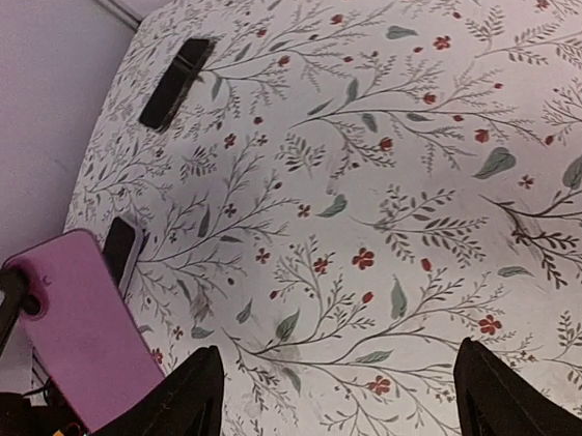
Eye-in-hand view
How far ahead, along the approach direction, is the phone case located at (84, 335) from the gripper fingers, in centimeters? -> Around 5.0 cm to go.
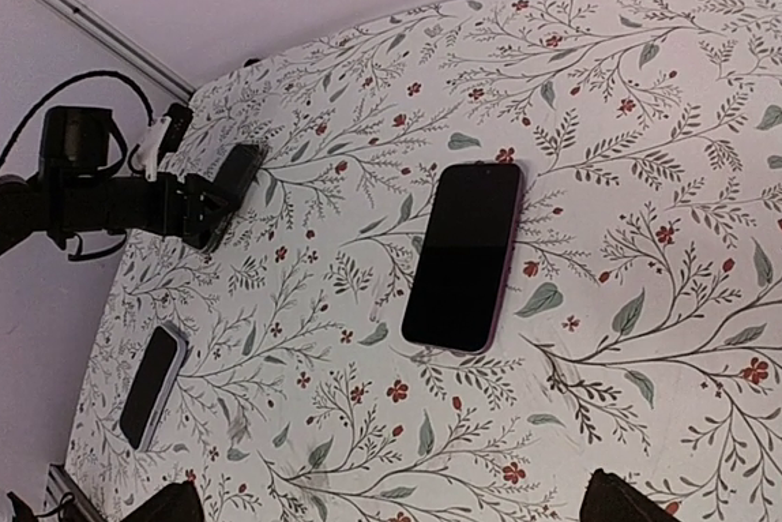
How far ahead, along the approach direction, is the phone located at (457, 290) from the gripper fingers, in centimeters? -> Around 22.8 cm to go.
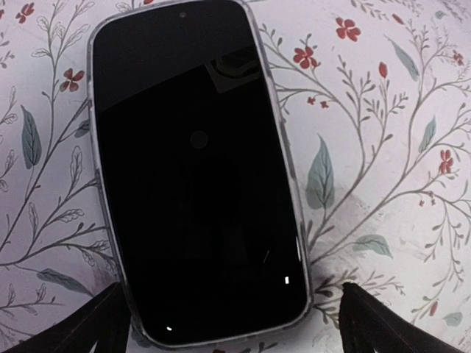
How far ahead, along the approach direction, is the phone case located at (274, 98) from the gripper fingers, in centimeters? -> Around 4.7 cm to go.
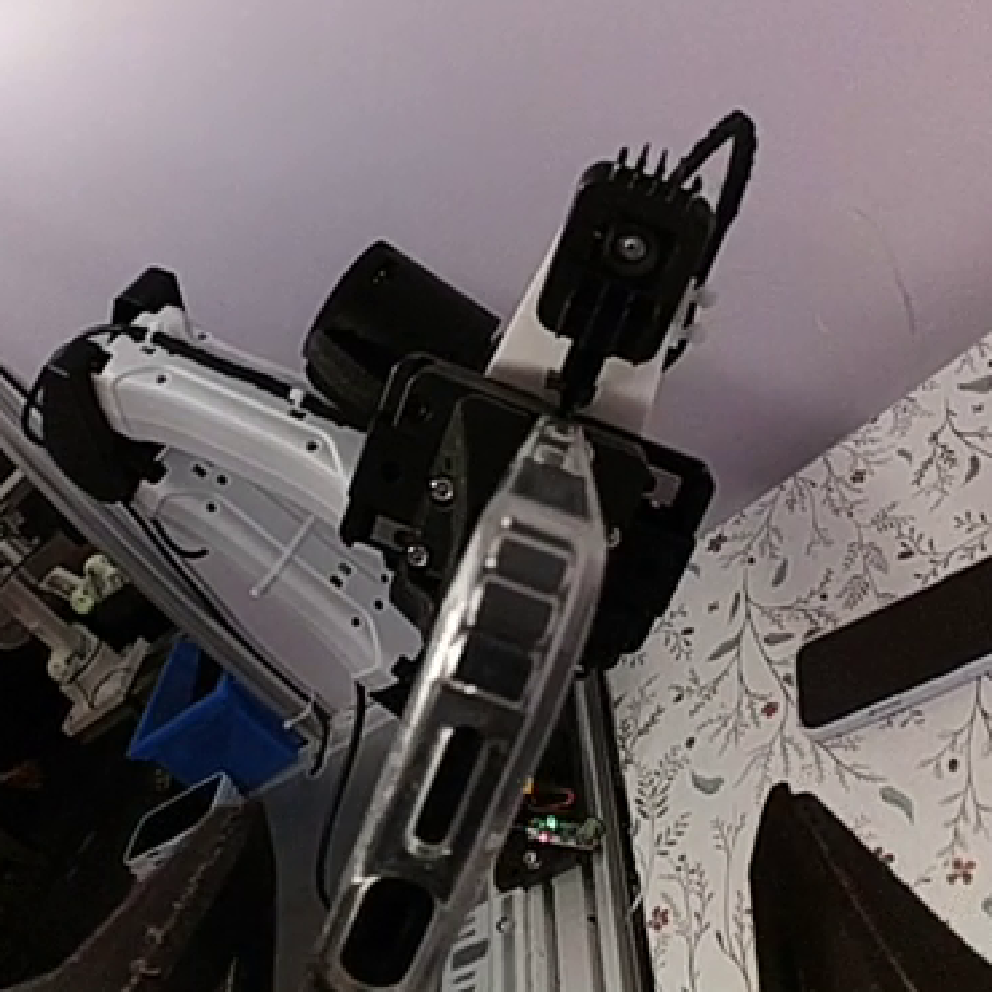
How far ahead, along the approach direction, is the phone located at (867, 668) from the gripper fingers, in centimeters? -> Around 29.8 cm to go.
